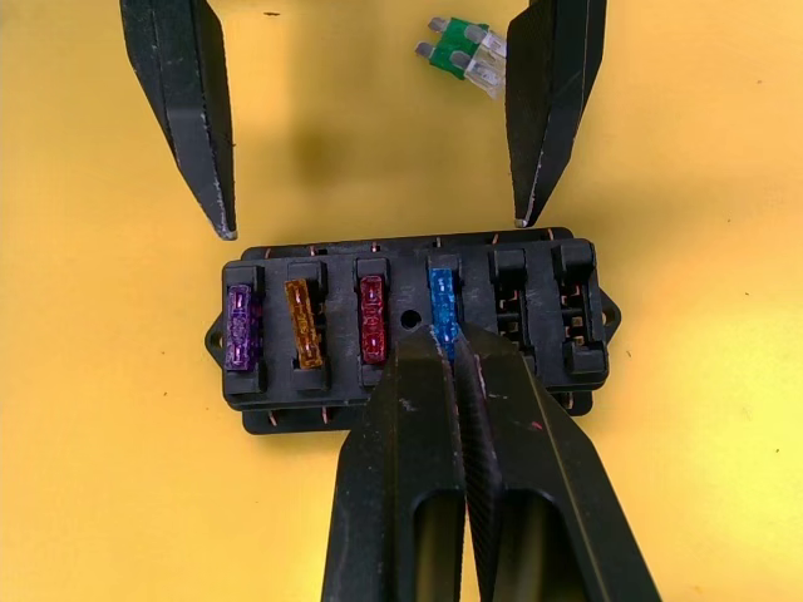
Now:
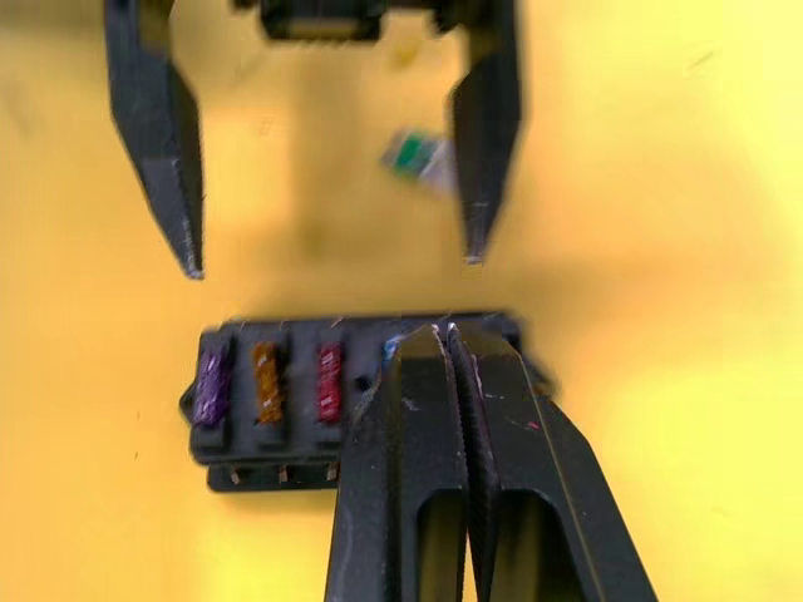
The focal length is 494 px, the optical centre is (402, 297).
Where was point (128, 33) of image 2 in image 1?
out of view
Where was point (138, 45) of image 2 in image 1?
out of view
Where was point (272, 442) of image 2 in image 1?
[313, 387]
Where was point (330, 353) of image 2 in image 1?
[372, 286]
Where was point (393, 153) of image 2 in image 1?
[430, 44]
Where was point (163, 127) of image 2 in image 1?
moved
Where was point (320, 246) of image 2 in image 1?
[350, 158]
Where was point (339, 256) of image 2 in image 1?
[372, 170]
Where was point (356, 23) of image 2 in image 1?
out of view
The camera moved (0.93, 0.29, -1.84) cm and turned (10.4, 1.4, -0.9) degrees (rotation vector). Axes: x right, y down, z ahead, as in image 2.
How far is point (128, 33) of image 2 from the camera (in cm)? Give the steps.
In image 1: out of view, so can't triangulate
Estimated depth ≈ 10.9 cm
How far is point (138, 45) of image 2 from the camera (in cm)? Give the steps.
In image 1: out of view, so can't triangulate
Estimated depth ≈ 10.9 cm
